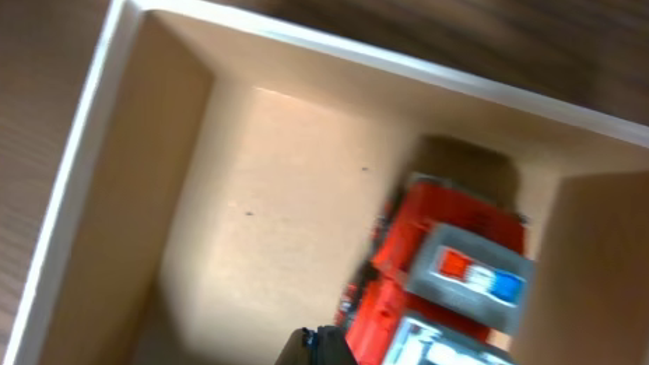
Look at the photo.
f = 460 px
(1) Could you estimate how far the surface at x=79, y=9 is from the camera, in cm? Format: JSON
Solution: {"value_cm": 23.8}
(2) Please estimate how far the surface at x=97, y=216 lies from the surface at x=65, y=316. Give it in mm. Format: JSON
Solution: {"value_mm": 35}
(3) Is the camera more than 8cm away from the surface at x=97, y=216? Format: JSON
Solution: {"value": true}
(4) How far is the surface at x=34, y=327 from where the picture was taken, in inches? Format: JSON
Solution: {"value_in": 5.3}
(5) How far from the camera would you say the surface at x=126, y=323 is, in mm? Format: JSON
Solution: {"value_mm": 209}
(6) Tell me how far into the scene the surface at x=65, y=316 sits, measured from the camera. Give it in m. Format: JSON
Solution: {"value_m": 0.148}
